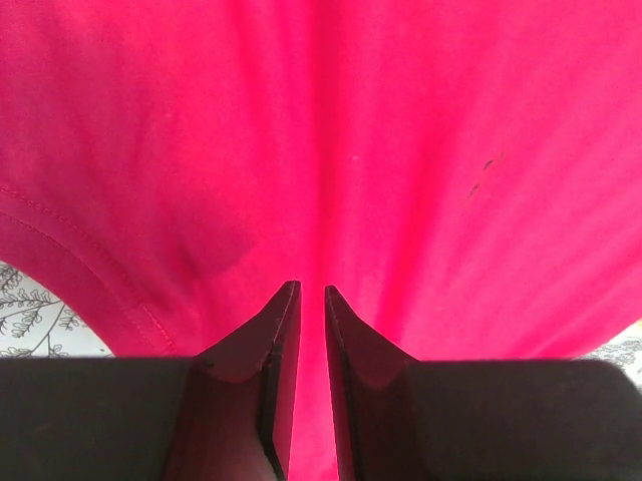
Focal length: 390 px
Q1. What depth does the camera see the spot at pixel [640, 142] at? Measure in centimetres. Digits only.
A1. 22.5

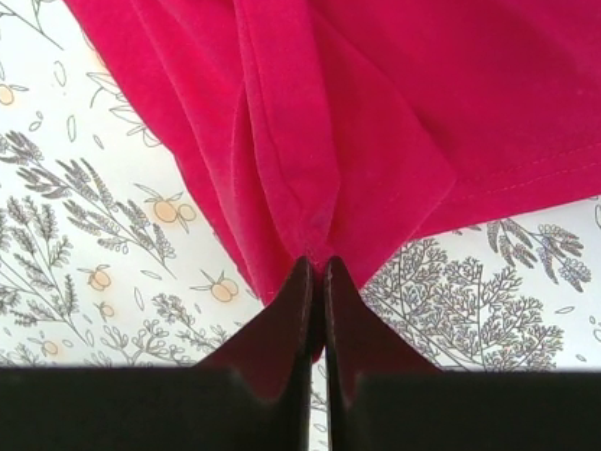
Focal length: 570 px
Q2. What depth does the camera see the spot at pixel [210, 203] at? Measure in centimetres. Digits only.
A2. 24.2

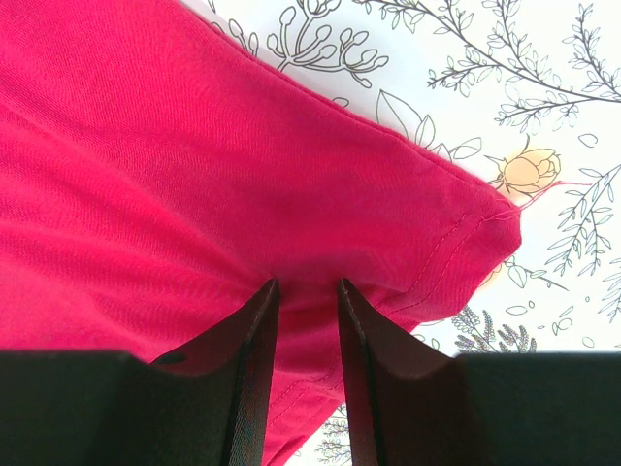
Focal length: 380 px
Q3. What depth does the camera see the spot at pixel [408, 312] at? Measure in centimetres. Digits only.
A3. 15.6

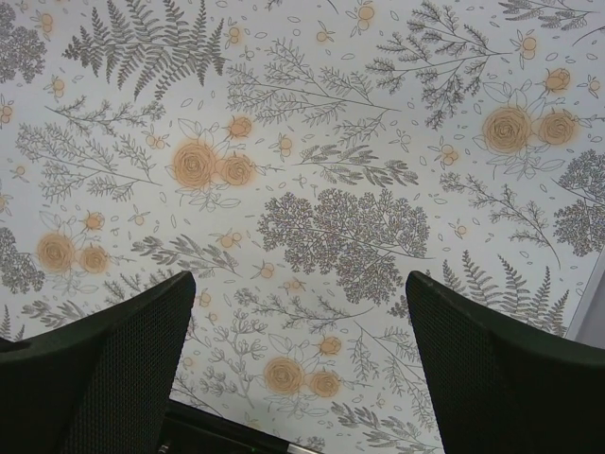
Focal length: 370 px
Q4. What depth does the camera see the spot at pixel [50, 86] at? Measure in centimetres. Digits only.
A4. 35.3

